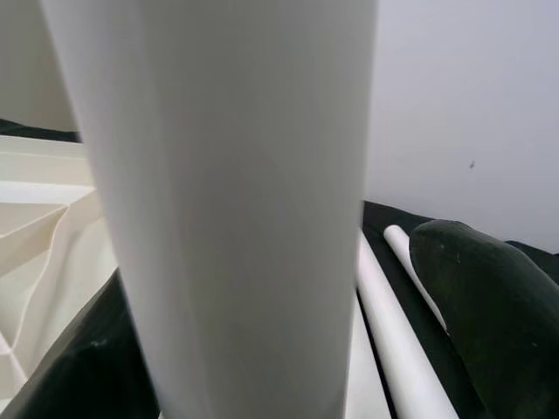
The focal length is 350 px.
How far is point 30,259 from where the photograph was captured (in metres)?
0.33

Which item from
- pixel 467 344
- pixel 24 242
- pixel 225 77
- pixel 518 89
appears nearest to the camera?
pixel 225 77

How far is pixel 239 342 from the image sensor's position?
6.1 cm

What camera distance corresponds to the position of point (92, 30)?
0.06 m

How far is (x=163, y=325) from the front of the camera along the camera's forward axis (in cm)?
6.1

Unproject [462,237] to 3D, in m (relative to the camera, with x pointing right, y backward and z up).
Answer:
(0.043, -0.082, -0.008)

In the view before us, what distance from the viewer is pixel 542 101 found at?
48.0cm

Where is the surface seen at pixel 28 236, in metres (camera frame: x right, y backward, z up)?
(-0.245, -0.343, -0.031)

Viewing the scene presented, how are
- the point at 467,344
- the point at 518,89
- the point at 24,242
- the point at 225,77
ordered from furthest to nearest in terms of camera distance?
the point at 518,89 > the point at 24,242 > the point at 467,344 > the point at 225,77

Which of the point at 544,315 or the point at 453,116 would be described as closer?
the point at 544,315

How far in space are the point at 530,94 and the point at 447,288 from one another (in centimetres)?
52.8

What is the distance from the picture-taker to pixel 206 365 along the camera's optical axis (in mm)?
62

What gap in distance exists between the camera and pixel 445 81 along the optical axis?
0.49 meters

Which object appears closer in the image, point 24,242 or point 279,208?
point 279,208

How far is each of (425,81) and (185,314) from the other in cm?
52.3

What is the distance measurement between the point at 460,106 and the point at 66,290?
527 millimetres

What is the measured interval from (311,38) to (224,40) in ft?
0.06

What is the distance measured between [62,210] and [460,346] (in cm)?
42.1

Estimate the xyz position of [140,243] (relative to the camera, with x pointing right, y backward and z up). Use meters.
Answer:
(-0.024, -0.060, -0.007)

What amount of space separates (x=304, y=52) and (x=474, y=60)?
0.52 metres

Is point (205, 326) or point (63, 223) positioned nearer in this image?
point (205, 326)

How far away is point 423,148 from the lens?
0.53 m

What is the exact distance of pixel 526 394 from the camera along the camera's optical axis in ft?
0.20
